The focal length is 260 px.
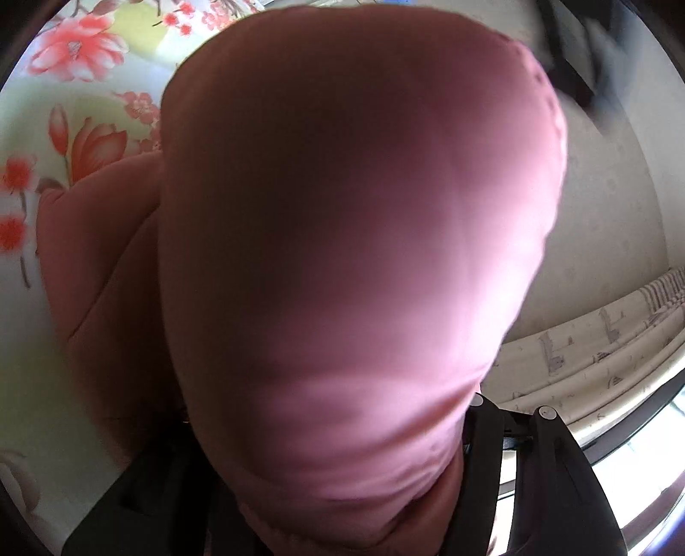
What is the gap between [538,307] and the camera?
101.1 cm

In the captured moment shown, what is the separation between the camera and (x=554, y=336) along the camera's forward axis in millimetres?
830

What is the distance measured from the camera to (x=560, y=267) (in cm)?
95.6

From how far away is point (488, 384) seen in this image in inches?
32.21

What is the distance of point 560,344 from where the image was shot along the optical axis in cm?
78.5

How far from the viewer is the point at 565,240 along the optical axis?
93.1cm

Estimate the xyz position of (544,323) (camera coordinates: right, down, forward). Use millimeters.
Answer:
(1005, 210, 999)

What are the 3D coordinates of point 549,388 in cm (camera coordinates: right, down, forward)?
(69.8, 36.2, 61.6)

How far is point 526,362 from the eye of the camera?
80.8 centimetres

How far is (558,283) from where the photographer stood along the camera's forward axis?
0.964m

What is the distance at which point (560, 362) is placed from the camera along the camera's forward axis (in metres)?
0.725
